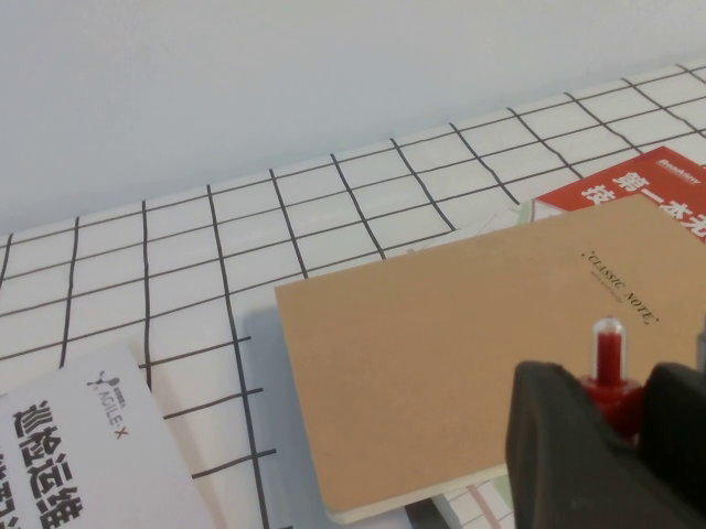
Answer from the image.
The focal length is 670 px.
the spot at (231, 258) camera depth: 42.9 centimeters
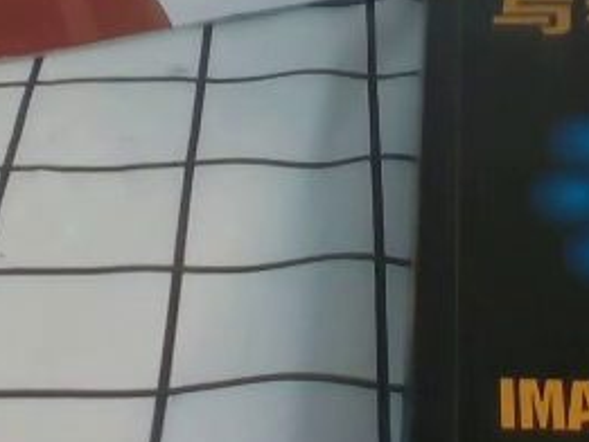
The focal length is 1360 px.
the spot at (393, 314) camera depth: 31.0 centimeters
